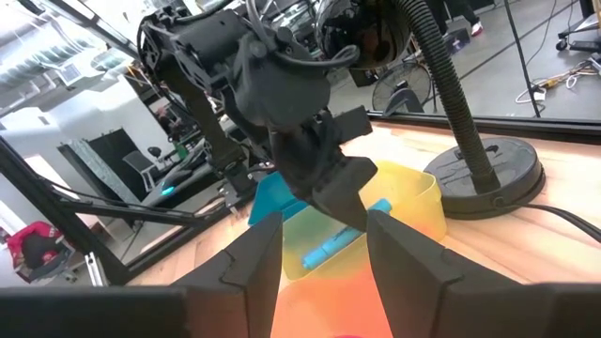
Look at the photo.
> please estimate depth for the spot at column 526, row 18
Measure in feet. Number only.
12.3
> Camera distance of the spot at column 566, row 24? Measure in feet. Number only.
10.5
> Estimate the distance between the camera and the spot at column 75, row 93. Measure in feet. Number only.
15.5
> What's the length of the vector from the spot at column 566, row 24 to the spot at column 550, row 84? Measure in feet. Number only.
4.3
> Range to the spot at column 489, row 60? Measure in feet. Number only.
11.1
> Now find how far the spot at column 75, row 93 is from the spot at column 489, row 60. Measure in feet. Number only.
19.0
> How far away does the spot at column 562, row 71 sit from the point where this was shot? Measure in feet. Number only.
8.4
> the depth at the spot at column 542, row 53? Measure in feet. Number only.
9.9
